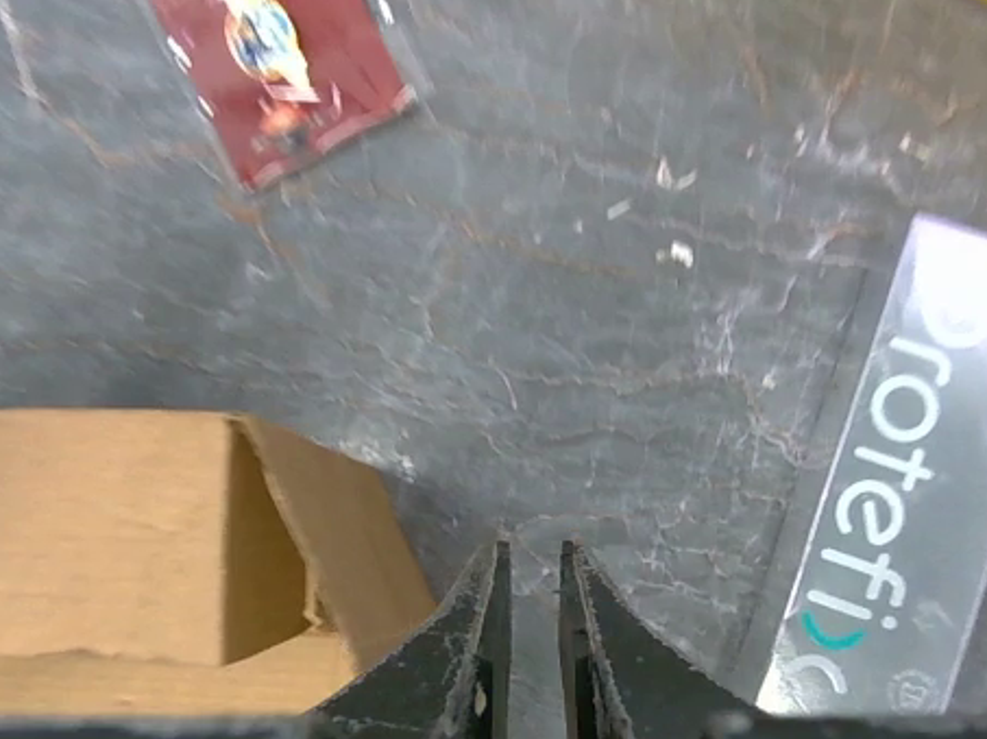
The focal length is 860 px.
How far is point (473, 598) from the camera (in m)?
0.117
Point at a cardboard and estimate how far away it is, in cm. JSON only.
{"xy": [57, 561], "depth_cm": 16.6}
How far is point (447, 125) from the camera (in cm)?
26.2
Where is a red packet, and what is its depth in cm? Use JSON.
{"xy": [271, 27], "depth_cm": 26.0}
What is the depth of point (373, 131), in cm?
26.3
